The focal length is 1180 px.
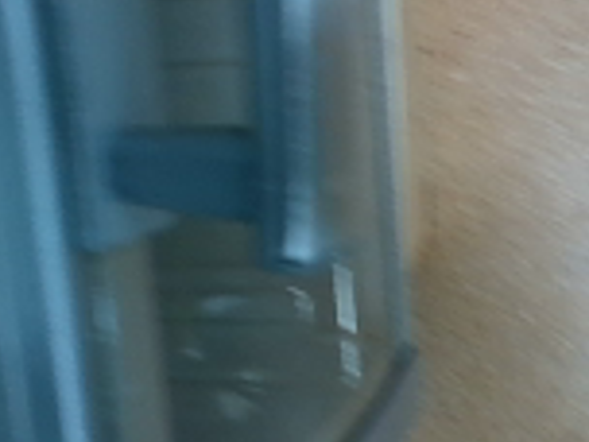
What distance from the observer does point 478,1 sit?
16.62 inches

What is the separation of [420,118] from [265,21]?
26.1 cm

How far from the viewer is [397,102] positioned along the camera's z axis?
0.367 m

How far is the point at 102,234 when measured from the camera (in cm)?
21.2

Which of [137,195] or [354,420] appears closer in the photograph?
[137,195]

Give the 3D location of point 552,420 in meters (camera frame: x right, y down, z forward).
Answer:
(0.096, 0.075, 0.451)

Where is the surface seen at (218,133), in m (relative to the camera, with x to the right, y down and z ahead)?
(-0.013, -0.015, 0.197)

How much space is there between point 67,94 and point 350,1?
0.053 meters

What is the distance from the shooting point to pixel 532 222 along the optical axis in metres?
0.436

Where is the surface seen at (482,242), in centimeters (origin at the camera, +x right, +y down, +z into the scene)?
(7.0, 0.8, 44.2)

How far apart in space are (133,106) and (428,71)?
0.234 metres

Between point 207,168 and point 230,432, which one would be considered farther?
point 230,432

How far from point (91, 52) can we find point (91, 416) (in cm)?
6.7

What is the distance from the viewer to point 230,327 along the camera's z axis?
13.19 inches

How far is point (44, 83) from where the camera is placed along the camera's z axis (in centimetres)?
20.4

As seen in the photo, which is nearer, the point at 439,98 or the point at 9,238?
the point at 9,238

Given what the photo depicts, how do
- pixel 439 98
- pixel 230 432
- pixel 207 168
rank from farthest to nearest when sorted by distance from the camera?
pixel 439 98
pixel 230 432
pixel 207 168

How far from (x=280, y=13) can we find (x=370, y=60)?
0.179m

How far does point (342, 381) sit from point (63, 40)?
0.501 ft

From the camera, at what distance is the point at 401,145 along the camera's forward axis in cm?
37.1

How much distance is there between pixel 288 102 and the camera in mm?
181

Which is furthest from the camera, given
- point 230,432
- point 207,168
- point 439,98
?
point 439,98

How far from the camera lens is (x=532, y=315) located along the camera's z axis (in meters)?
0.444
